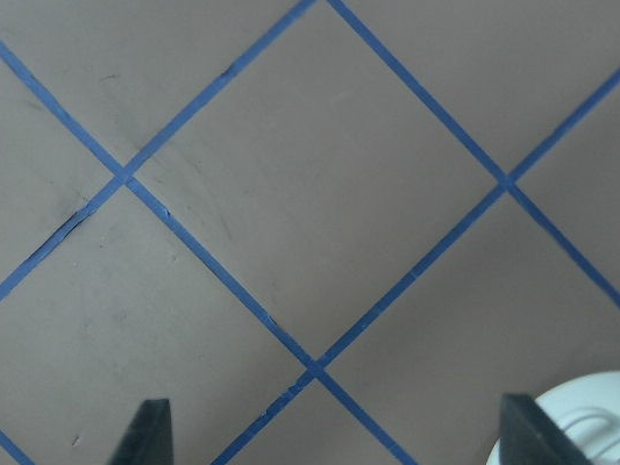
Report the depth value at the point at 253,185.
47.0 cm
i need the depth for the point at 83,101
45.7 cm
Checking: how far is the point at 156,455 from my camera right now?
13.1 cm
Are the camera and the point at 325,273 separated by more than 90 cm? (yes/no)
no
